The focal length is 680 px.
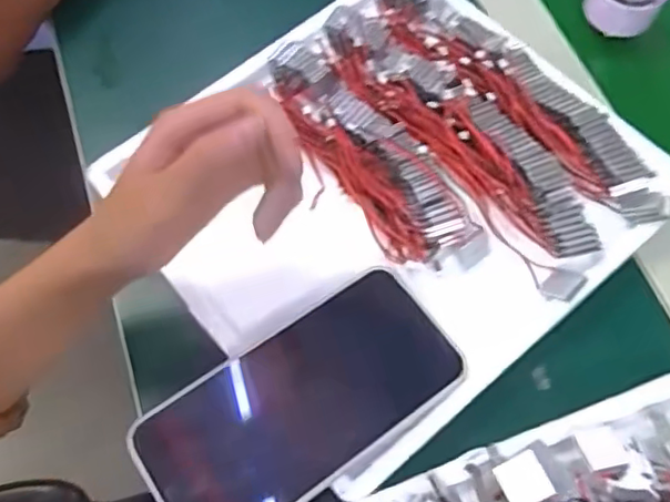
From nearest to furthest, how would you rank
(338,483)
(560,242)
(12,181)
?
1. (338,483)
2. (560,242)
3. (12,181)

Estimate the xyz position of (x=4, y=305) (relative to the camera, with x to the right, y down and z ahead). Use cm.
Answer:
(-16.2, 2.7, 33.3)

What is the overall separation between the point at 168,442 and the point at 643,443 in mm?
236

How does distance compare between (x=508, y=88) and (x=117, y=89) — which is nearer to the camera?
(x=508, y=88)

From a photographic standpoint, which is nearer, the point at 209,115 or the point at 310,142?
the point at 209,115

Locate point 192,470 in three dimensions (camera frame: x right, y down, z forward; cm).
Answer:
(-6.9, 10.6, 33.3)

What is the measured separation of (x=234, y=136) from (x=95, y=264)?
0.303 feet

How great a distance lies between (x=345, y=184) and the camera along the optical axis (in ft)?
1.343

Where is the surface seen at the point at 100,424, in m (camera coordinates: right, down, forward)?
(-0.240, 0.177, 0.698)

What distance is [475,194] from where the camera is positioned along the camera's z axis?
15.83 inches

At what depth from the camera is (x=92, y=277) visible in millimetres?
319

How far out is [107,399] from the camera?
70.6 cm

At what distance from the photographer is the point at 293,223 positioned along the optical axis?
16.19 inches

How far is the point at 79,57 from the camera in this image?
472 mm

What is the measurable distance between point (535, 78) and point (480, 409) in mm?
205

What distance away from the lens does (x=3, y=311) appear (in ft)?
1.095

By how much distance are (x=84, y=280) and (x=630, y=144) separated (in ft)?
1.030

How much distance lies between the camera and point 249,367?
358mm

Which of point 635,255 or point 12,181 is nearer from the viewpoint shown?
point 635,255

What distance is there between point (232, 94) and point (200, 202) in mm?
54

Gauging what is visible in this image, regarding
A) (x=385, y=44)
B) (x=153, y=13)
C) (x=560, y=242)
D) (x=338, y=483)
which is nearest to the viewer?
(x=338, y=483)

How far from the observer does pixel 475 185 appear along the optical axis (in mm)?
402

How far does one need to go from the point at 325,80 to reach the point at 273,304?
0.477 feet
